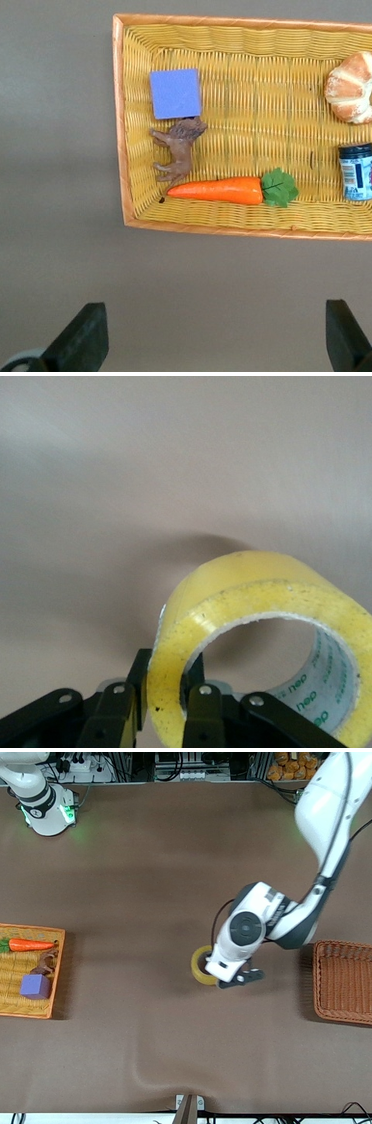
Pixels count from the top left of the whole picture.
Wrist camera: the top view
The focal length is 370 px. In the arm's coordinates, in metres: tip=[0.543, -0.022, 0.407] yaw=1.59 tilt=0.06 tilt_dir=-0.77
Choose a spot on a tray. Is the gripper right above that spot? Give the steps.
Tray: pixel (265, 22)
Going straight down, the gripper lands at: (244, 167)
Error right in the image ≈ 0.030 m
Error up in the image ≈ 0.192 m
Image right, in the arm's axes = (cos(yaw), sin(yaw)) = (cos(1.59), sin(1.59)) = (-0.019, 1.000)
Image up, in the arm's axes = (-sin(yaw), cos(yaw)) = (-1.000, -0.019)
Move = error right * image right + error up * image up = 0.030 * (-0.019, 1.000) + 0.192 * (-1.000, -0.019) = (-0.193, 0.026) m
Goal = tip + move = (0.543, -0.022) + (-0.193, 0.026) = (0.350, 0.004) m
Length of the move = sqrt((-0.193)^2 + 0.026^2) = 0.195 m
Lined up (within 0.02 m)? 0.195 >= 0.02, so no
